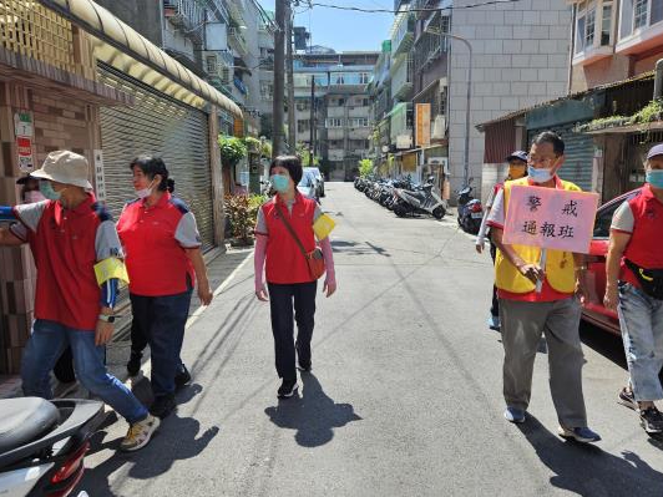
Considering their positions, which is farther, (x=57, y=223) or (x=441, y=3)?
(x=441, y=3)

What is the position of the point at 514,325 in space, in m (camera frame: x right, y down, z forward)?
(1.15, 0.48, 3.52)

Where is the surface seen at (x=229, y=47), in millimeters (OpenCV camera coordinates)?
(-5989, -11880, 34065)

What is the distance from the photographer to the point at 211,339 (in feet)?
19.2

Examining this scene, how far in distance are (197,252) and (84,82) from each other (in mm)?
2384

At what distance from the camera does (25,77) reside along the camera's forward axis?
4.44 m

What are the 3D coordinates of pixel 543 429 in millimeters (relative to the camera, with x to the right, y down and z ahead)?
(1377, 1170, 3631)

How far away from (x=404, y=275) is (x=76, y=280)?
653 centimetres

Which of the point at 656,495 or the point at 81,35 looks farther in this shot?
the point at 81,35

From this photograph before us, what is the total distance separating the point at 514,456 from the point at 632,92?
32.7 feet

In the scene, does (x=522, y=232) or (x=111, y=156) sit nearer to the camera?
(x=522, y=232)

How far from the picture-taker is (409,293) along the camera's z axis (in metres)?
7.86

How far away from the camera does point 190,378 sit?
15.2ft

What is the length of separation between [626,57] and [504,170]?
5.51 metres

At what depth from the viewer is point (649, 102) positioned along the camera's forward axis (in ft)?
32.1

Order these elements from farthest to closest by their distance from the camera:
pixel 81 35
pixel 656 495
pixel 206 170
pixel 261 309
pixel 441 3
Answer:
pixel 441 3, pixel 206 170, pixel 261 309, pixel 81 35, pixel 656 495

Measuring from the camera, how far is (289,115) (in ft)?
67.7

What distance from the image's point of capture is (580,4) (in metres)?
17.9

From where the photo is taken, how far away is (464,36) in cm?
2702

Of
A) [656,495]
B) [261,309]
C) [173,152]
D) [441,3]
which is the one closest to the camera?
[656,495]

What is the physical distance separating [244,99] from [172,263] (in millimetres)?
39034

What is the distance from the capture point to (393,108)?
48.4 m

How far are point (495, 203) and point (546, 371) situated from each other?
191 cm
